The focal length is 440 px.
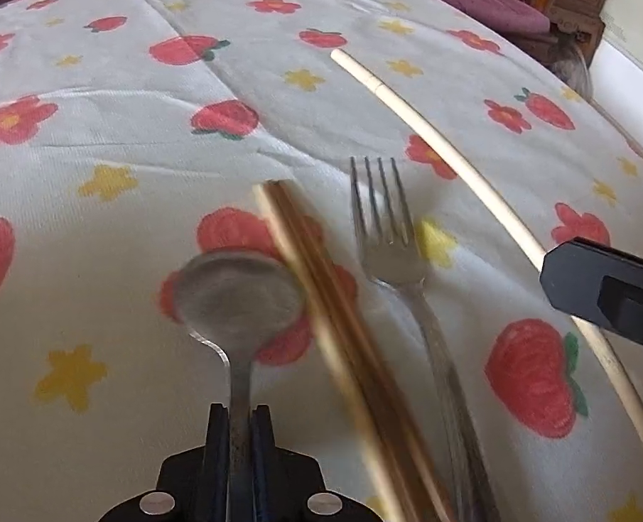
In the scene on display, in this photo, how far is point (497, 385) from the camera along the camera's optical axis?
0.481ft

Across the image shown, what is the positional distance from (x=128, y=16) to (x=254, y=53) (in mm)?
136

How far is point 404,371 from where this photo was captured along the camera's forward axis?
0.144m

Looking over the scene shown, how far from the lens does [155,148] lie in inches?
7.62

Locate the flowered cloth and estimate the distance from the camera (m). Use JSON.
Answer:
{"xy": [13, 167], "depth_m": 0.176}

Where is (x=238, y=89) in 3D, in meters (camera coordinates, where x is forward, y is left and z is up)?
(0.235, 0.044, 0.100)

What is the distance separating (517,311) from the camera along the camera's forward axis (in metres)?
0.169

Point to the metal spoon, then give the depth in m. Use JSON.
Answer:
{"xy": [242, 315], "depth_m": 0.143}

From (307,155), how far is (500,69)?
0.764 feet

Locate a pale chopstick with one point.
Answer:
[455, 167]

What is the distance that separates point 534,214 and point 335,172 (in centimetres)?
10.7

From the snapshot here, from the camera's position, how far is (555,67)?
130.2 cm

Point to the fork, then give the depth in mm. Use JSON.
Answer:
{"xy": [391, 254], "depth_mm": 172}

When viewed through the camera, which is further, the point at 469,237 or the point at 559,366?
the point at 469,237

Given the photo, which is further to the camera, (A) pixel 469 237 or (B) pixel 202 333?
(A) pixel 469 237

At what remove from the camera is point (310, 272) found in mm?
159

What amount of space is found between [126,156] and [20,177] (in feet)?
0.180

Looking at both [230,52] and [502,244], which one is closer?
[502,244]

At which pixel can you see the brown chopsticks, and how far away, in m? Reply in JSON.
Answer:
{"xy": [332, 325], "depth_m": 0.147}

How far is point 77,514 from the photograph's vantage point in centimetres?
9.6

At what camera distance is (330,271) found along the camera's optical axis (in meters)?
0.163

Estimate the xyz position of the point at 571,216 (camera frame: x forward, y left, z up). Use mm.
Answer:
(217, -142, 28)
